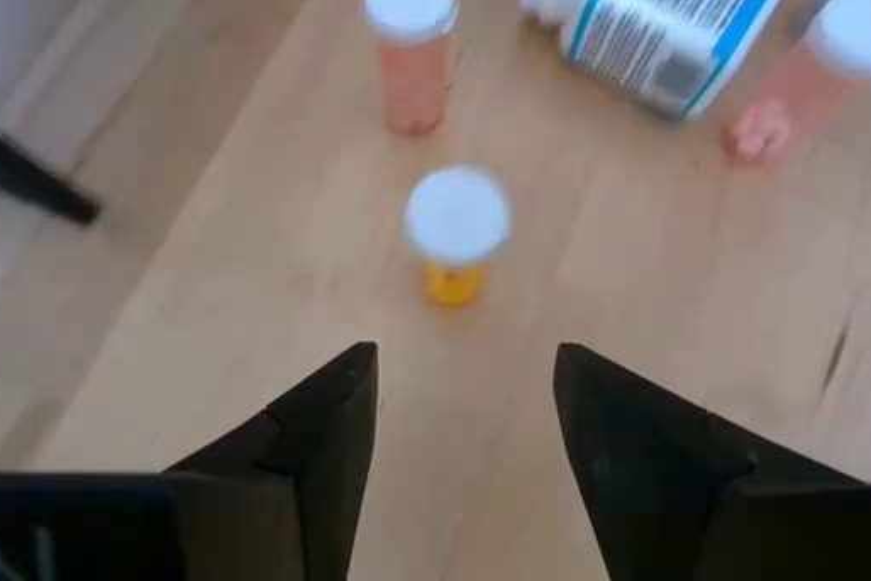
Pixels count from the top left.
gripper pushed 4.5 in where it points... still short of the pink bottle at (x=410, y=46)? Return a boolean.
false

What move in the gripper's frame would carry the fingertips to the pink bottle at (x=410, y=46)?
0.4 in left, 2.6 in up, 3.2 in forward

